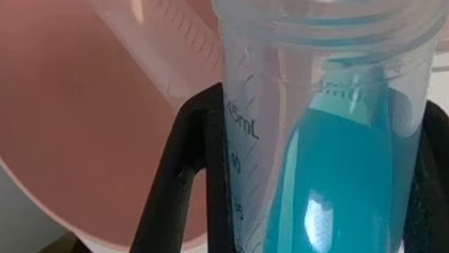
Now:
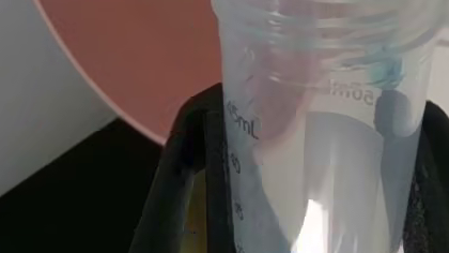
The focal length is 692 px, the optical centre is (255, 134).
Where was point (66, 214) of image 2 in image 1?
out of view
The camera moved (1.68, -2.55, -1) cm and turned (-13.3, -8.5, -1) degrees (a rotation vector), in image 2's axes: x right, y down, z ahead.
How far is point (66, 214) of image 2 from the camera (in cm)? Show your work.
Same point in image 1: out of view, so can't triangulate
Depth ≈ 104.7 cm
